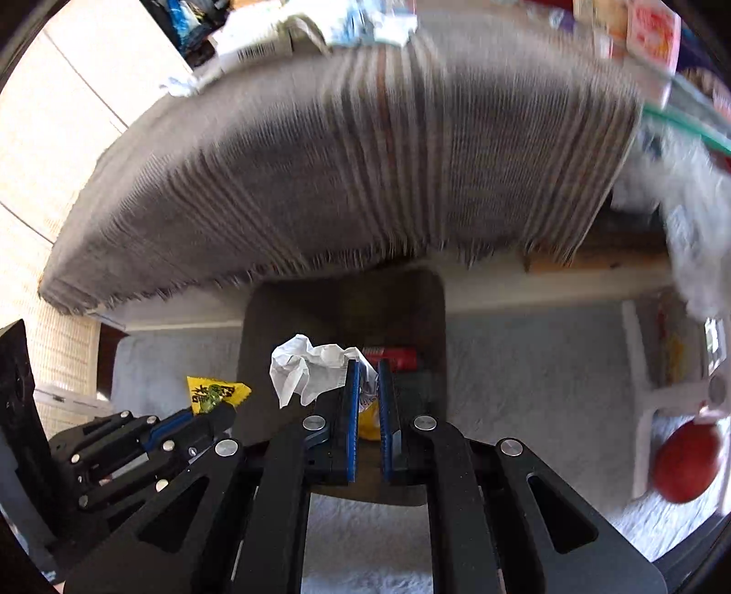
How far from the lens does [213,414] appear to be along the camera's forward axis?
0.13 metres

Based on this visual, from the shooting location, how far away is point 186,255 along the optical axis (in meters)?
0.21

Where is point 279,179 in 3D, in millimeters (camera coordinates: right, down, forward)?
(-48, -68, 144)

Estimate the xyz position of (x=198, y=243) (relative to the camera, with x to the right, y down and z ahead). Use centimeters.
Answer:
(-13.6, -4.7, 19.9)

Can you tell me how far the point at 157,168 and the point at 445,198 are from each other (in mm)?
196

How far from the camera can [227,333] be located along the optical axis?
1.735ft

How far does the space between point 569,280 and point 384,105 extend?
1.321ft

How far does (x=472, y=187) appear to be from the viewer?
143 millimetres

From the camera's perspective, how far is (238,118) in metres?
0.12

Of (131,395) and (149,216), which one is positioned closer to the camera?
(149,216)

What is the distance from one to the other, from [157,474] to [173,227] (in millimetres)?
172

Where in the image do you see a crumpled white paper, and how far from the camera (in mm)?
(303, 370), 142 mm

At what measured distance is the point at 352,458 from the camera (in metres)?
0.07

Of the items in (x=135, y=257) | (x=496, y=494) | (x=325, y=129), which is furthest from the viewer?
(x=135, y=257)

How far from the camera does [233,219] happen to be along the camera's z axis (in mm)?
174

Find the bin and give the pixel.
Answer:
(283, 320)

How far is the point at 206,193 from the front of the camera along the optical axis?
0.15 metres

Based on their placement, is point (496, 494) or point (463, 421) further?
point (463, 421)

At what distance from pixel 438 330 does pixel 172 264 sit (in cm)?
25.2
